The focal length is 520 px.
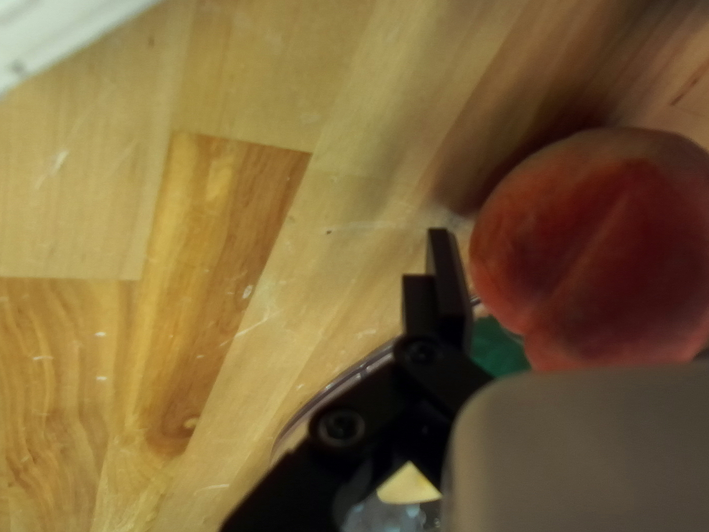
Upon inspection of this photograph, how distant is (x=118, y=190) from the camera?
0.129m

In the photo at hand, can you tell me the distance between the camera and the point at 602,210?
0.412ft

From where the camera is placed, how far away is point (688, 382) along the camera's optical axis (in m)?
0.073

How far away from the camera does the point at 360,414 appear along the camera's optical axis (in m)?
0.094

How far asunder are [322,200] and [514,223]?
0.054 m

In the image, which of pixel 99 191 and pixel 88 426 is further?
pixel 88 426

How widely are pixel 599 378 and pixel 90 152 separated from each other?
11.2cm

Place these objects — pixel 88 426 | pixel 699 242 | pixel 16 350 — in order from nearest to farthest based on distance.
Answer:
pixel 699 242 → pixel 16 350 → pixel 88 426

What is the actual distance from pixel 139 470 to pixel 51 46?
24.3 cm

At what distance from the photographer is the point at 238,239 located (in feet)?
0.501

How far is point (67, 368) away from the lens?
178 mm

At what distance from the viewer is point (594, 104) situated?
15.1cm

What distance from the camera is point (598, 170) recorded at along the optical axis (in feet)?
0.418

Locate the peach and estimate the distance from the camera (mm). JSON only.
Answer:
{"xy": [605, 270], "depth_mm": 126}

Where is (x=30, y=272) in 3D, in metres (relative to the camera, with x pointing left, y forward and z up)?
(0.085, 0.141, -0.002)

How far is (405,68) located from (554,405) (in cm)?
8.6

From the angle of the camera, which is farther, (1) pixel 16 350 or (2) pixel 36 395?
(2) pixel 36 395

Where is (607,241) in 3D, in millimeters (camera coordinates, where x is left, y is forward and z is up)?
(-62, 126, 6)
